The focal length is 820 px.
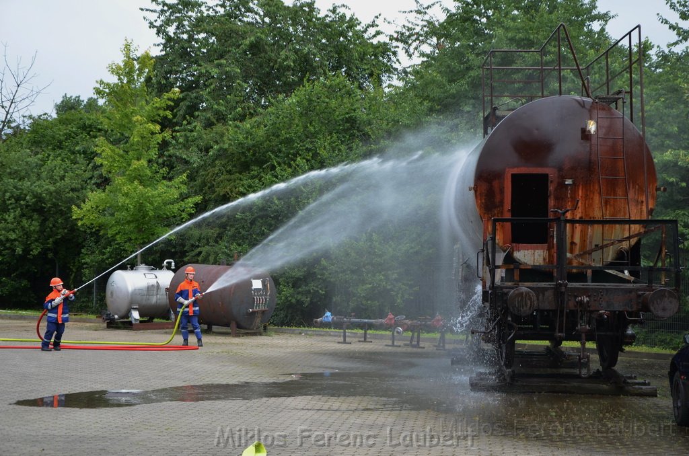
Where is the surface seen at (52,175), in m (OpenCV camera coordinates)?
(-12.44, -2.22, 34.75)

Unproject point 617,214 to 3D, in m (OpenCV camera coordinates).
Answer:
(3.99, -0.19, 11.91)

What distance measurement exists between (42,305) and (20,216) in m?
4.81

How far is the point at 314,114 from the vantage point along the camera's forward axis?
93.3ft

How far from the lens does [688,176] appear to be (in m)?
20.5

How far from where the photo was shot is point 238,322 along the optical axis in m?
21.8

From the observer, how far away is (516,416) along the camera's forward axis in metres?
10.1

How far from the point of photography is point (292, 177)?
86.1 ft

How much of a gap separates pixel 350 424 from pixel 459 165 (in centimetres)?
825

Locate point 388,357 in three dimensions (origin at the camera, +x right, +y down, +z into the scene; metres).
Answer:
(0.94, 2.76, 17.38)

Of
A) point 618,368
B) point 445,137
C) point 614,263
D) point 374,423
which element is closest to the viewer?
point 374,423

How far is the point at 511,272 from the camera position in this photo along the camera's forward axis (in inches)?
478

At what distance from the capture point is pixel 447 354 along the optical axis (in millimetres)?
17938

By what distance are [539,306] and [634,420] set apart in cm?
193

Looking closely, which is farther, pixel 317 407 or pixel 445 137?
pixel 445 137

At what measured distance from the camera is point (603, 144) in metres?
12.1

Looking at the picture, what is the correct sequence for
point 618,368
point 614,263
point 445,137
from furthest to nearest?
point 445,137
point 618,368
point 614,263

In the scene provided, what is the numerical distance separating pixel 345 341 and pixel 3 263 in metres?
20.3

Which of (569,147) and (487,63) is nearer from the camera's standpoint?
(569,147)

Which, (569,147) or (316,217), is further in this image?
(316,217)

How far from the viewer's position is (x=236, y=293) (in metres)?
21.5

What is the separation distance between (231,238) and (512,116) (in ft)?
54.2

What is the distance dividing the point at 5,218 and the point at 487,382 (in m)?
27.1
